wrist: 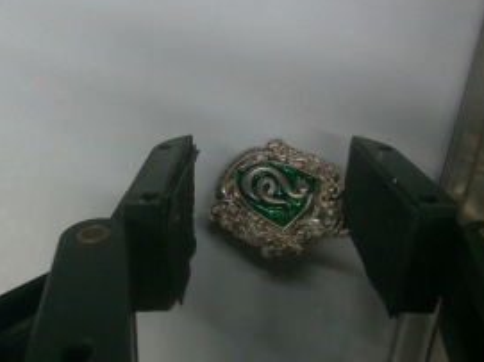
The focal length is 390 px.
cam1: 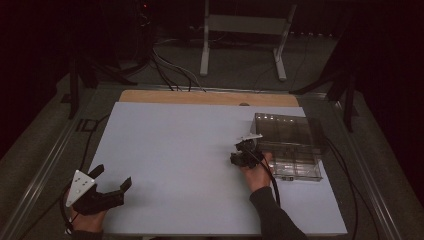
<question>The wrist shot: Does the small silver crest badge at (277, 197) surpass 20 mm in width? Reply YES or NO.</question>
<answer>YES</answer>
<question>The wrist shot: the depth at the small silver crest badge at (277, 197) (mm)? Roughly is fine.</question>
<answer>116 mm</answer>
